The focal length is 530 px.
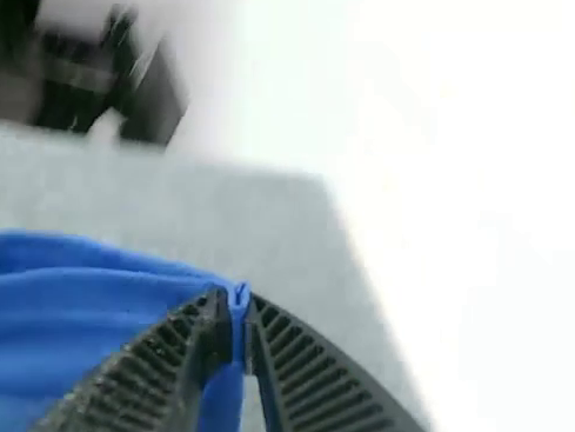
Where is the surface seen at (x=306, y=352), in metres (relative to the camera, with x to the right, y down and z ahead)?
(0.004, 0.028, 0.108)

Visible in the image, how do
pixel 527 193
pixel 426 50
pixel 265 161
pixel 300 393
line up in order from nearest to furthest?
pixel 300 393 → pixel 527 193 → pixel 426 50 → pixel 265 161

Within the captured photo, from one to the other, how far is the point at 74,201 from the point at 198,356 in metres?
0.474

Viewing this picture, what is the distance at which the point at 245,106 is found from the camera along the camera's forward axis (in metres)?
0.916

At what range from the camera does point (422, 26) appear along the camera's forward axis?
23.28 inches

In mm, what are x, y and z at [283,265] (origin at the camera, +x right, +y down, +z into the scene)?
(-4, 55, 597)

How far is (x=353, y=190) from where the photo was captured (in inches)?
26.72

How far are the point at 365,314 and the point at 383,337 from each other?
31mm

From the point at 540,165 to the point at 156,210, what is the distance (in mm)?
378

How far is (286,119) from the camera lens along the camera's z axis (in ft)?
2.646

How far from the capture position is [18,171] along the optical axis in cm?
53.6

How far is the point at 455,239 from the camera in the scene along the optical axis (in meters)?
0.551

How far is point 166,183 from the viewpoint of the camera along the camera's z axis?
2.005 ft

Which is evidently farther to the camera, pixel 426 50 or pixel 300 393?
pixel 426 50

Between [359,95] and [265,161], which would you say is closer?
[359,95]

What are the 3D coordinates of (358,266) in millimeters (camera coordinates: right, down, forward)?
(85, 61, 644)

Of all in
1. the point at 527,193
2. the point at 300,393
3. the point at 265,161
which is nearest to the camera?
the point at 300,393

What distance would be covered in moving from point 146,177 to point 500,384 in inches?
16.60

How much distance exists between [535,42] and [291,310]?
338 millimetres

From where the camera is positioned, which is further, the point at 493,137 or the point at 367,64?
the point at 367,64

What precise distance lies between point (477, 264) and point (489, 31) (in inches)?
8.79

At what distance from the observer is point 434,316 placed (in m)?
0.565

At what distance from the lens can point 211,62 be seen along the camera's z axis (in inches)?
40.83
